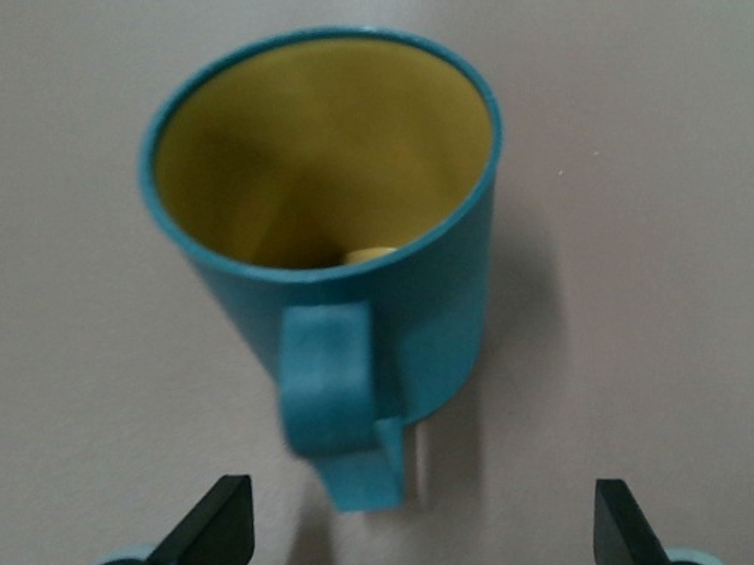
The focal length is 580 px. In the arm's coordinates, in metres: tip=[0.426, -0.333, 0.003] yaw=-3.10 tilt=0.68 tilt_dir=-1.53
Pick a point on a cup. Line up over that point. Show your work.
Cup: pixel (339, 234)
Spot straight below the gripper: (429, 497)
Offset right in the image ~ -0.032 m
Offset up in the image ~ 0.086 m
Image right, in the arm's axes = (cos(yaw), sin(yaw)) = (cos(-3.10), sin(-3.10)) = (-0.999, -0.042)
Image up, in the arm's axes = (-sin(yaw), cos(yaw)) = (0.042, -0.999)
Move = offset right * image right + offset up * image up = -0.032 * (-0.999, -0.042) + 0.086 * (0.042, -0.999) = (0.036, -0.085) m
New position = tip + move = (0.426, -0.333) + (0.036, -0.085) = (0.462, -0.418) m
Length of the move = sqrt(0.036**2 + (-0.085)**2) = 0.092 m
Already lined up (within 0.02 m)? 0.092 >= 0.02, so no
